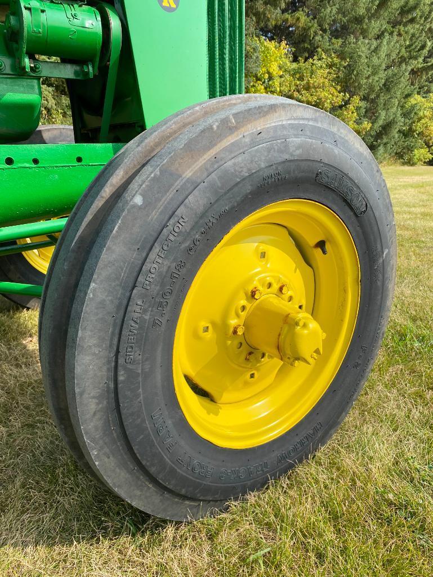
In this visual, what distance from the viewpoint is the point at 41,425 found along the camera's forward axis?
6.59ft

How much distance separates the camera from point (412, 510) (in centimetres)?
148

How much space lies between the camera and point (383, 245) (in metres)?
1.60

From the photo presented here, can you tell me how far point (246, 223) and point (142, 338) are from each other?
0.50 meters

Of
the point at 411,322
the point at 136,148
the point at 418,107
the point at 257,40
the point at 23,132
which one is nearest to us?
the point at 136,148

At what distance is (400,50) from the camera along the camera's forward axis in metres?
27.3

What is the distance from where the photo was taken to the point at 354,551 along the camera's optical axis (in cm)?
134

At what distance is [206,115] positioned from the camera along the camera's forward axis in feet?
4.41

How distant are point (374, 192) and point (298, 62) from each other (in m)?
23.9

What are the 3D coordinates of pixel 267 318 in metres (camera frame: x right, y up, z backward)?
(0.18, -0.10, -1.48)

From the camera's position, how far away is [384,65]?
80.2 feet

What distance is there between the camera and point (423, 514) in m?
1.46

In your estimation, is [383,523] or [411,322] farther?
[411,322]

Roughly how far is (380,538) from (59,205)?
1.64 metres

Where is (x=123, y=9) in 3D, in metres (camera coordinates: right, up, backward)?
(-0.39, 1.18, -1.81)

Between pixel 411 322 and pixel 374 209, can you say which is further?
pixel 411 322

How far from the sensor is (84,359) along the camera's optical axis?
1069 mm

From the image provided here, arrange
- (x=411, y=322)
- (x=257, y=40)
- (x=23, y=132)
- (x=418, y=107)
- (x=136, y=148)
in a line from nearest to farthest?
(x=136, y=148), (x=23, y=132), (x=411, y=322), (x=257, y=40), (x=418, y=107)

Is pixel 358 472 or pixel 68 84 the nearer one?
pixel 358 472

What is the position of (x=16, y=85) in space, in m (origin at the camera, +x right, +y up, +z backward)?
(-0.81, 0.82, -1.74)

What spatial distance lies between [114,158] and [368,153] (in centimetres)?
91

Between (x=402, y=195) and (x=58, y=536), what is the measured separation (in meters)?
10.4

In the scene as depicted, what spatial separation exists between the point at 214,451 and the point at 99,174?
93cm
